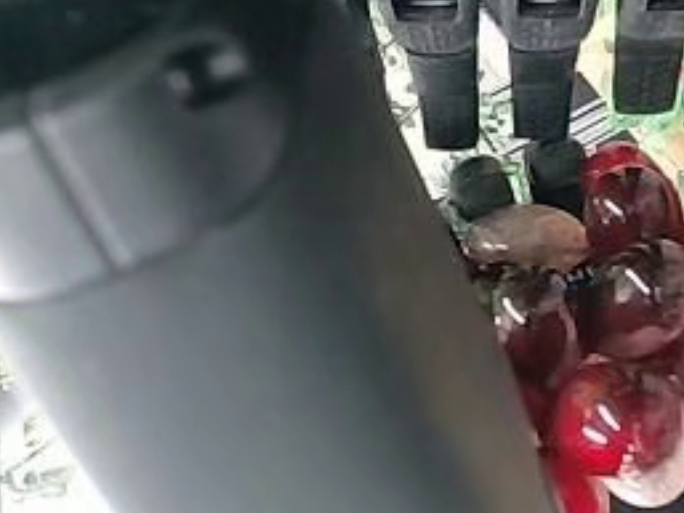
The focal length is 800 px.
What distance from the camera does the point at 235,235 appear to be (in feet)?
0.181

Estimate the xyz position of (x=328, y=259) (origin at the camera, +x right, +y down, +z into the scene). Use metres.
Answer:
(-0.001, 0.000, 0.059)

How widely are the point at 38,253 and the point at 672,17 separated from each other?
10.3cm

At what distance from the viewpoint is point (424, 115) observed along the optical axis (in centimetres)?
15.8

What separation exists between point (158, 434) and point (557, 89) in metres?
0.120

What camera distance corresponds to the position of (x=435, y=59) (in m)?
0.142

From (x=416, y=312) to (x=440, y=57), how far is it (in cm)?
8.7

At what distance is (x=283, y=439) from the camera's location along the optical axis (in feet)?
0.202

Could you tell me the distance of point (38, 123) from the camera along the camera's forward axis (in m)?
0.051

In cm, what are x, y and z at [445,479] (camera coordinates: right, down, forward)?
(0.9, 1.9, 6.8)

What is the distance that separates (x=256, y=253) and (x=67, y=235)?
0.039 feet

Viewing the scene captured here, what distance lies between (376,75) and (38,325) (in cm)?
3.1

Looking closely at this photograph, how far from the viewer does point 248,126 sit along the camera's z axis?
0.176ft

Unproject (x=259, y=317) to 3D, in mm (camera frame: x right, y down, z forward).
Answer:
(-6, 4, 57)

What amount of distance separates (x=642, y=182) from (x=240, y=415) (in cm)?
13.1

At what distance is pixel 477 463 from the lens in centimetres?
7.1

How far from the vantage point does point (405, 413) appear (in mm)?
65

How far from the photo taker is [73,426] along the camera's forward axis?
64mm
